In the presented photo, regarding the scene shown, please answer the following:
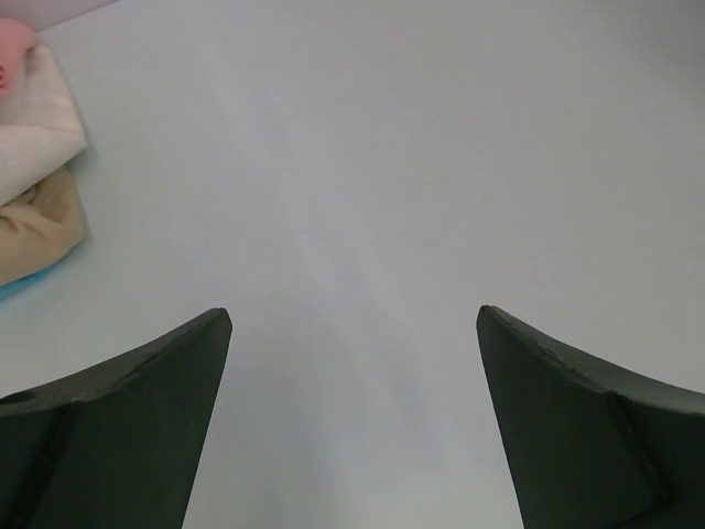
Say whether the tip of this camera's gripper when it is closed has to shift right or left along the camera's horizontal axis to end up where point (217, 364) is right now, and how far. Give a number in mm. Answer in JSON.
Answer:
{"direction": "left", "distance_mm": 43}

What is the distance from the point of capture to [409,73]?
1.243 ft

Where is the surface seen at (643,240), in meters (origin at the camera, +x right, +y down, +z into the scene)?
(0.215, -0.020, 0.319)

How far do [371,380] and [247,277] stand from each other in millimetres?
120

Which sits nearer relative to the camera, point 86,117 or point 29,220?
point 29,220

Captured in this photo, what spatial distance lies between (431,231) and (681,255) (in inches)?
7.28

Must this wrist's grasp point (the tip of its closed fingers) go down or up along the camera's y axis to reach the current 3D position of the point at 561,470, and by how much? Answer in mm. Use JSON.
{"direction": "down", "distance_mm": 25}

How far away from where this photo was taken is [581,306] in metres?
0.306

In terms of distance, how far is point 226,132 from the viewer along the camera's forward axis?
14.47 inches

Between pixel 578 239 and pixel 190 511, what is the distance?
0.331 meters

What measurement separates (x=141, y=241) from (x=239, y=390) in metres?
0.144

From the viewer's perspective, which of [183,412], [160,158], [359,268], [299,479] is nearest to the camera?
[183,412]

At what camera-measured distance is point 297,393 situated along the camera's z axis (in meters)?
0.295

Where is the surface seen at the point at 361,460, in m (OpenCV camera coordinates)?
(0.004, 0.125, 0.279)

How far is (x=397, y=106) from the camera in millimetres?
368

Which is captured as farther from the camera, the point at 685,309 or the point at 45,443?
the point at 685,309

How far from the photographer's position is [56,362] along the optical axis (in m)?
0.311

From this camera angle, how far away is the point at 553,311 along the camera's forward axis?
12.03 inches

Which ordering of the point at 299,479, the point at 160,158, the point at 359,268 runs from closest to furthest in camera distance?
1. the point at 299,479
2. the point at 359,268
3. the point at 160,158

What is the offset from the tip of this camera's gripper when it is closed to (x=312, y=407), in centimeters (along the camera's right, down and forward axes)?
(-2.8, 7.7, 14.2)

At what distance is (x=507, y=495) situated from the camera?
0.270m

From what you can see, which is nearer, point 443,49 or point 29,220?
point 29,220

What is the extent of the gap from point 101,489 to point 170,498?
1.25 inches

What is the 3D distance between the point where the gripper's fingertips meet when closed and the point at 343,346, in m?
0.159

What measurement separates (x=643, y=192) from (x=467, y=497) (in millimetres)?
263

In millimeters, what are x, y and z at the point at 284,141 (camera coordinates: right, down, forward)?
(-60, -106, 362)

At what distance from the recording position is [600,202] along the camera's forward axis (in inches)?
13.01
